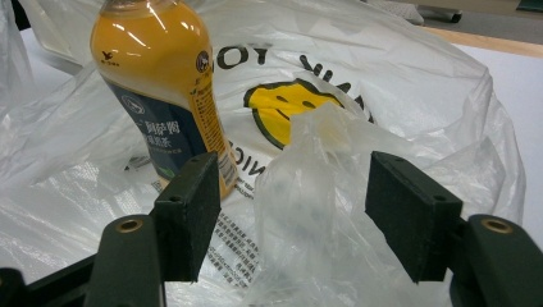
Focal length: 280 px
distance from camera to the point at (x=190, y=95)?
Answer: ~147mm
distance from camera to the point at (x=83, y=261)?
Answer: ~63mm
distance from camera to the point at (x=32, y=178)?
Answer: ~214mm
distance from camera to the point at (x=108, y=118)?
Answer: ~203mm
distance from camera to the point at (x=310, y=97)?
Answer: ~225mm
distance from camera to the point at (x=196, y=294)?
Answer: ~168mm
